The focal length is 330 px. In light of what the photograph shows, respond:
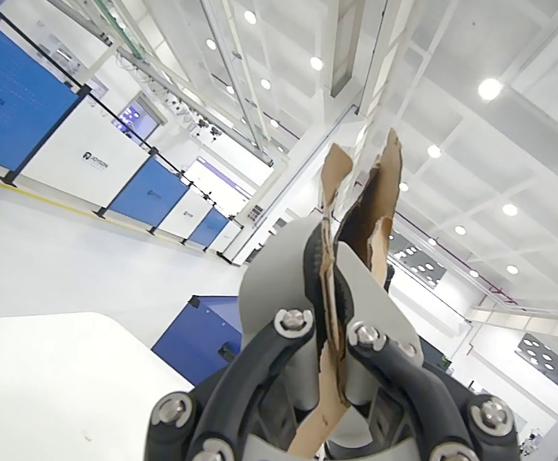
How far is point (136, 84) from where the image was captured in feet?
20.331

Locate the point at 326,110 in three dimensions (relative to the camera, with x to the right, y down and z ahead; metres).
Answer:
(0.811, -2.032, 5.629)

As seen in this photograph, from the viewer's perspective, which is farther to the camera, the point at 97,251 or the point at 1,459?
the point at 97,251

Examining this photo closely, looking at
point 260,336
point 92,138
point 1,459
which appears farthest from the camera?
point 92,138

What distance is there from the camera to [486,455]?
5.7 centimetres

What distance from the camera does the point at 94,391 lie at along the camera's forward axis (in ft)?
1.655

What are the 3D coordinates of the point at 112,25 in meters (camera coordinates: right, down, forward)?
(-2.686, -3.322, 5.777)

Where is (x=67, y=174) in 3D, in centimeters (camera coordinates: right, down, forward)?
(-215.0, -56.7, 366.8)

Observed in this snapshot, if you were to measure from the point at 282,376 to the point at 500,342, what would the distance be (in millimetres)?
7515

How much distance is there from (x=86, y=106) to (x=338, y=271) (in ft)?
12.941

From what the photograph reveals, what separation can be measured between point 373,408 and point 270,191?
6.430 metres

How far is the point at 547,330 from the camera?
5.443m

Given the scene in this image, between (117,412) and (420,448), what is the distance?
0.555 m

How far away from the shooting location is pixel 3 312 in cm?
164.0

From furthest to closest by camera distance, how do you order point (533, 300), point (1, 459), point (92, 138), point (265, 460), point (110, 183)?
point (533, 300) > point (110, 183) > point (92, 138) > point (1, 459) > point (265, 460)

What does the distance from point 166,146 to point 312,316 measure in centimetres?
708.2

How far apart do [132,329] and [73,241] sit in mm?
1206

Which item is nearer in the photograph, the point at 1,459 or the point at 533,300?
the point at 1,459

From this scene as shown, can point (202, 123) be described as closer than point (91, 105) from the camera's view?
No

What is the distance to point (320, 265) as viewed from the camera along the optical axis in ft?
0.374

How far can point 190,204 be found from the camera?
221.97 inches

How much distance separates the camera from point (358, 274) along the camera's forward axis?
0.110 meters

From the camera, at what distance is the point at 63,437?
0.397 m
